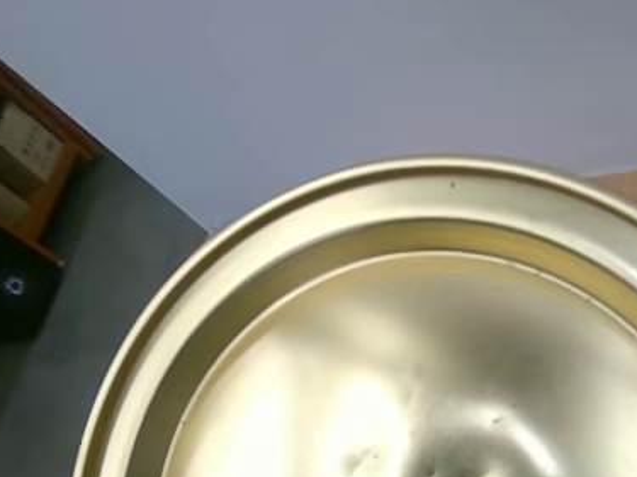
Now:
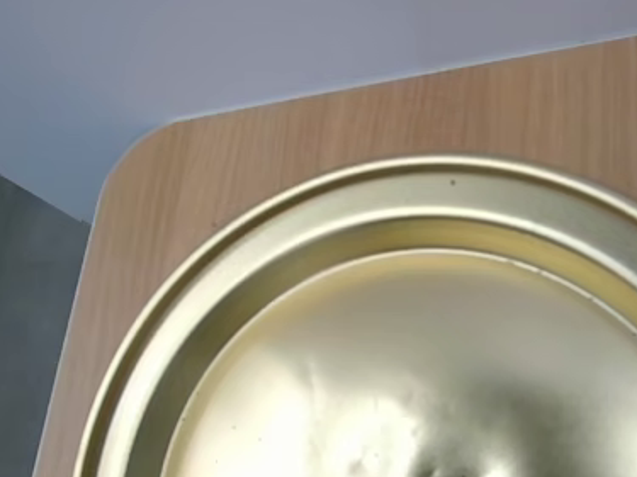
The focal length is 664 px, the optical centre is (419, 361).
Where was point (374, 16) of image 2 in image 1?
[521, 150]
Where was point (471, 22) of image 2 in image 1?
[585, 153]
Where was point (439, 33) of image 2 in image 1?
[562, 160]
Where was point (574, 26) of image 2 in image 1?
out of view
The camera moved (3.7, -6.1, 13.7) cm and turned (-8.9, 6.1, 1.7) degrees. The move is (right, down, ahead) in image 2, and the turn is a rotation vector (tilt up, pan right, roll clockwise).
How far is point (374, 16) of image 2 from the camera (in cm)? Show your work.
Same point in image 1: (521, 150)
Lens distortion: small
Corrected for the turn = (521, 150) rotated by (8.9, -6.1, -1.7) degrees = (445, 30)
Disparity in x = 445 - 374 = 71 px
Pixels from centre = 445 - 419 = 26 px
Depth = (focal length * move right - pixels from centre * move ahead) / disparity = (664 * 3.7 - 26 * 13.7) / 71 = (2456.8 - 356.2) / 71 = 2100.6 / 71 = 29.6 cm
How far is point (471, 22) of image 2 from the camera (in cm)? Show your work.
Same point in image 1: (585, 153)
Lens distortion: small
Corrected for the turn = (585, 153) rotated by (8.9, -6.1, -1.7) degrees = (512, 35)
Disparity in x = 512 - 471 = 41 px
Pixels from centre = 512 - 419 = 93 px
Depth = (focal length * move right - pixels from centre * move ahead) / disparity = (664 * 3.7 - 93 * 13.7) / 41 = (2456.8 - 1274.1) / 41 = 1182.7 / 41 = 28.8 cm
